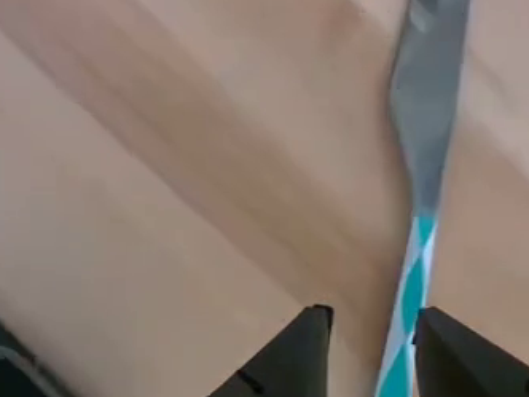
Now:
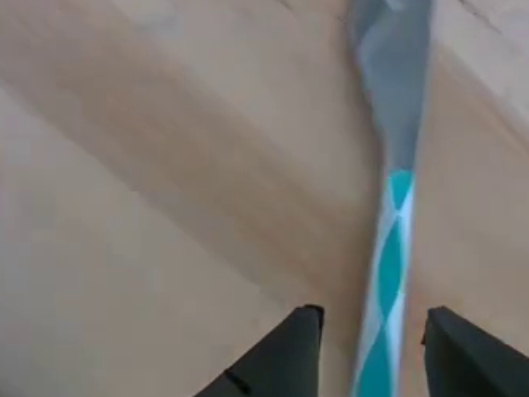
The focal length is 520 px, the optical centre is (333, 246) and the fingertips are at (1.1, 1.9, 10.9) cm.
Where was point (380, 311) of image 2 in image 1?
[402, 331]
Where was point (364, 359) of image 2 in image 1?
[386, 372]
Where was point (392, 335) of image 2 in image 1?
[410, 350]
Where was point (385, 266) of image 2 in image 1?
[409, 291]
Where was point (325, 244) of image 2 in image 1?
[357, 267]
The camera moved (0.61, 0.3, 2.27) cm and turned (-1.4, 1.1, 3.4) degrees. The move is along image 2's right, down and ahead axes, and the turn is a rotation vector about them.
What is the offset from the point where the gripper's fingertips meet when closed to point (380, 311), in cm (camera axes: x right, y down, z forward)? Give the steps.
Match in image 1: (402, 331)
Lens distortion: small
Corrected for the turn = (402, 331) rotated by (1.4, -1.1, -3.4) degrees = (396, 314)
Shift in x = 396 - 380 = 16 px
Pixels from centre = 396 - 333 = 63 px
Depth = (focal length * move right - pixels from centre * move ahead) / shift = (520 * 0.61 - 63 * 2.27) / 16 = (317.2 - 143.01) / 16 = 174.19 / 16 = 10.9 cm
Right of the camera = (x - centre x) * depth / focal length = (380 - 333) * 10.9 / 520 = 1.0 cm
Down from the camera = (y - centre y) * depth / focal length = (311 - 246) * 10.9 / 520 = 1.4 cm
Offset = (right, down, depth) - fingertips = (1.0, 1.4, 10.9) - (1.1, 1.9, 10.9) = (-0.1, -0.5, 0.0) cm
Between the fingers? yes
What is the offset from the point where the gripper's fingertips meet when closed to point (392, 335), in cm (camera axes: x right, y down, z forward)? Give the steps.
Match in image 1: (410, 350)
Lens distortion: small
Corrected for the turn = (410, 350) rotated by (1.4, -1.1, -3.4) degrees = (405, 332)
Shift in x = 405 - 392 = 13 px
Pixels from centre = 405 - 333 = 72 px
Depth = (focal length * move right - pixels from centre * move ahead) / shift = (520 * 0.61 - 72 * 2.27) / 13 = (317.2 - 163.44) / 13 = 153.76 / 13 = 11.8 cm
Right of the camera = (x - centre x) * depth / focal length = (392 - 333) * 11.8 / 520 = 1.3 cm
Down from the camera = (y - centre y) * depth / focal length = (335 - 246) * 11.8 / 520 = 2.0 cm
Offset = (right, down, depth) - fingertips = (1.3, 2.0, 11.8) - (1.1, 1.9, 10.9) = (0.2, 0.1, 0.9) cm
Between the fingers? maybe
